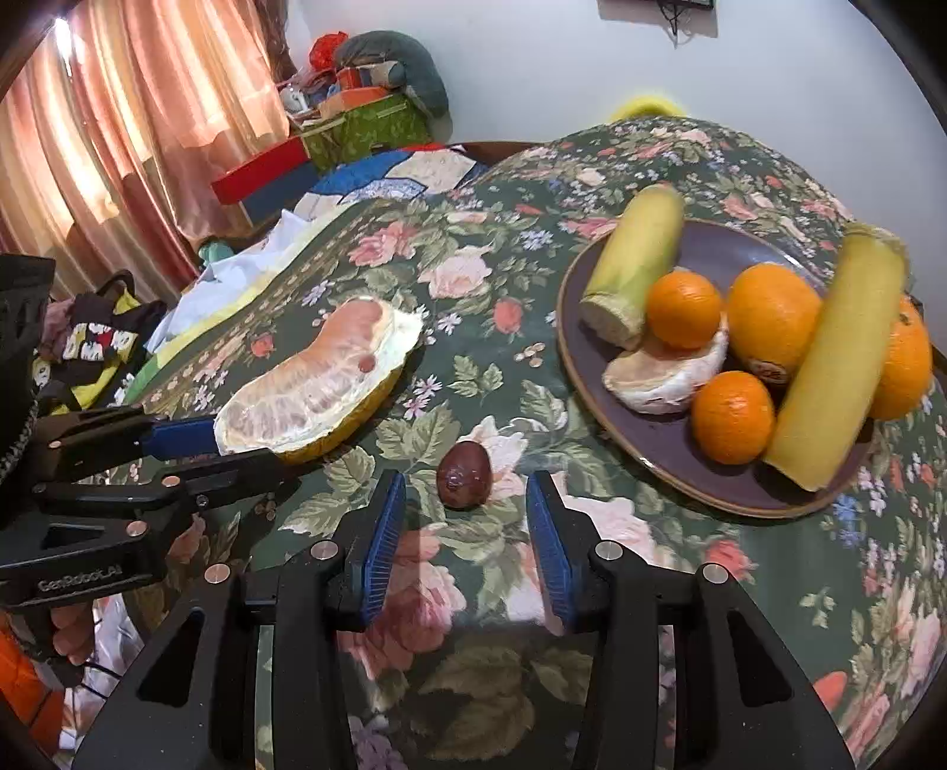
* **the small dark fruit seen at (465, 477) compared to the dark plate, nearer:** the small dark fruit
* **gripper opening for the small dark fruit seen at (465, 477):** 2cm
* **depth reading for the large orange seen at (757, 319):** 12cm
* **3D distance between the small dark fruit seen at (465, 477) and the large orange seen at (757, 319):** 14cm
